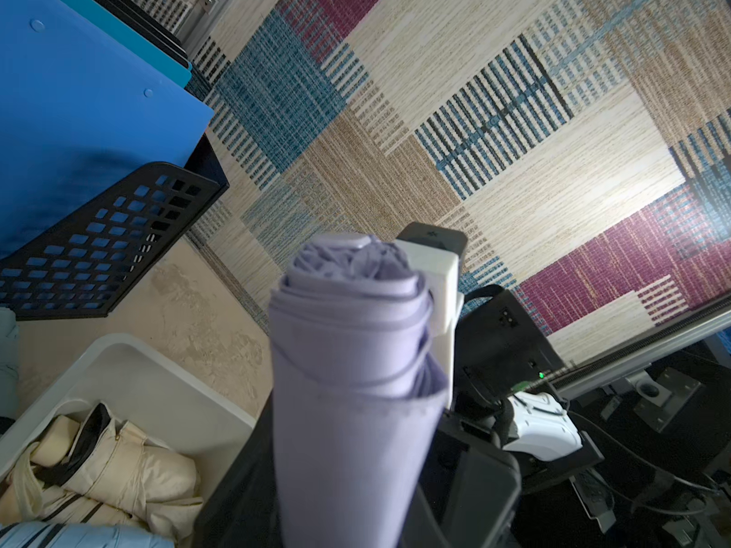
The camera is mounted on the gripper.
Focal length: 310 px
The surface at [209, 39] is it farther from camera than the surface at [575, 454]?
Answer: yep
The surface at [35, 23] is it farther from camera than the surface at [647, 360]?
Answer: nope
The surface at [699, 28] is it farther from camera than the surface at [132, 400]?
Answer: yep
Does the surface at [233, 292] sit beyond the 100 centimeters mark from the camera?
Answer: nope
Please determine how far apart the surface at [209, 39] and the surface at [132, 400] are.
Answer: Approximately 61.5 centimeters.
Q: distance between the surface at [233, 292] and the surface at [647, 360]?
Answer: ~86.1 centimeters
